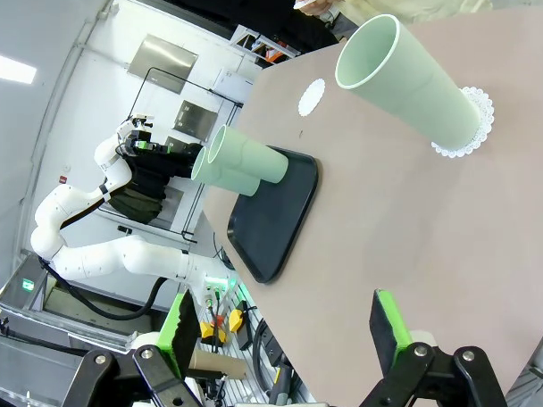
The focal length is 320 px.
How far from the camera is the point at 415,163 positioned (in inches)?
15.09

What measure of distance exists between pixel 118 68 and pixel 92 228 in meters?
2.184

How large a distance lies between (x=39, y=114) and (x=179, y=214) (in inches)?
93.62

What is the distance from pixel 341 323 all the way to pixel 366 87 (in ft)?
0.987

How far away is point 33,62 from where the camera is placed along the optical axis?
88.53 inches

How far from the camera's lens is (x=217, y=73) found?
164.16 inches

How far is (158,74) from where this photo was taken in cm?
388.1

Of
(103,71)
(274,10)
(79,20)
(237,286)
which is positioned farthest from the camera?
(103,71)

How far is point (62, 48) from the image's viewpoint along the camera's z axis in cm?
277.7

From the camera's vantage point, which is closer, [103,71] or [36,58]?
[36,58]

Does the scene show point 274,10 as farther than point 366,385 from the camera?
Yes

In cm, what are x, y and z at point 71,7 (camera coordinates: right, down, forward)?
(-202.7, -199.4, 239.8)

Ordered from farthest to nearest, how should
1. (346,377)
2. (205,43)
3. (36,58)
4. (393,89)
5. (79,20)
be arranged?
1. (205,43)
2. (79,20)
3. (36,58)
4. (346,377)
5. (393,89)

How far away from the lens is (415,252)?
342 millimetres

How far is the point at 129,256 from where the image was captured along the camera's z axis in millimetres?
953

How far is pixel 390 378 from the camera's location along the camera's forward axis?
0.257 ft

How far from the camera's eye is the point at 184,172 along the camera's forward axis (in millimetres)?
4171

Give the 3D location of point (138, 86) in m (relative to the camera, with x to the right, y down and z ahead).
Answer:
(-1.743, -1.546, 3.826)

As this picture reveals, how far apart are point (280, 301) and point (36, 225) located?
4.690 m

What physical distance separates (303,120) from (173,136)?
381.4 centimetres

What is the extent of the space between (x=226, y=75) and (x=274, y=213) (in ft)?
12.601

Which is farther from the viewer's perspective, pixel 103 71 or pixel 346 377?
pixel 103 71

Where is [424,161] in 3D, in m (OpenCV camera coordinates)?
(0.191, -0.052, 0.371)
